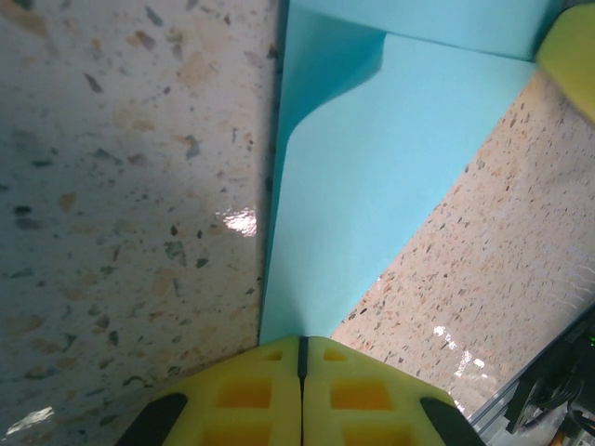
Subtracting the depth of point (18, 234) from that of point (267, 328) gives 35 mm.
Of point (486, 160) and point (85, 399), the more remote from the camera is point (486, 160).
From where the picture was taken, point (391, 382) is about 67 mm away.
Along the camera's viewing axis, point (160, 317) is 65 mm out.
The actual distance between point (486, 160) and point (267, 328) is close to 88 mm.
Along the camera's viewing axis, point (62, 403) is 60 mm out.
